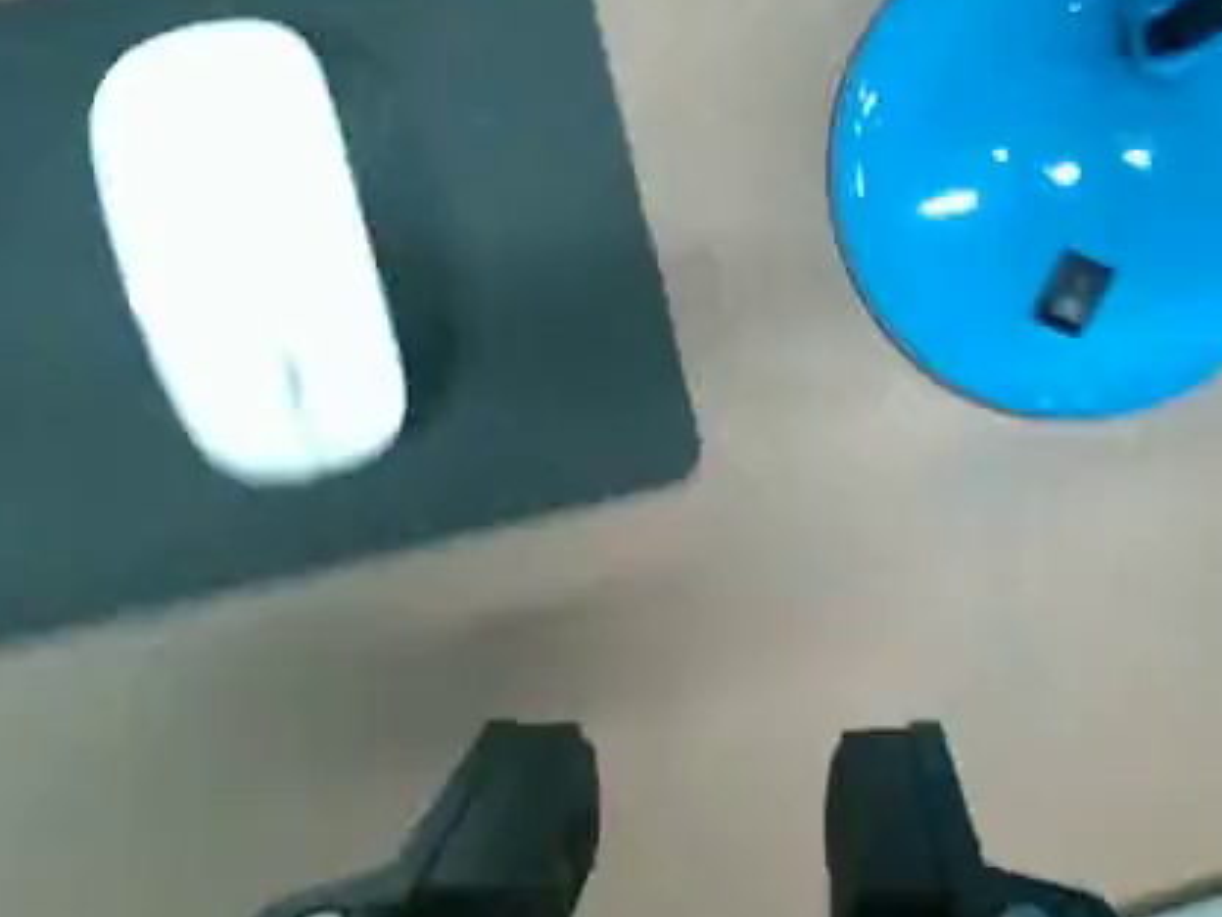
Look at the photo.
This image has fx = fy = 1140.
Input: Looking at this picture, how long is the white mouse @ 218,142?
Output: About 11.4 cm
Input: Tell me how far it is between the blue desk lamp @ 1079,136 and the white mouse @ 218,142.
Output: About 21.9 cm
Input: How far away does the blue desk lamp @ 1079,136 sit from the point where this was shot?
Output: About 30.9 cm
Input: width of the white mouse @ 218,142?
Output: About 5.8 cm
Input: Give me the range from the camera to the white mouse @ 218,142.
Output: About 27.0 cm
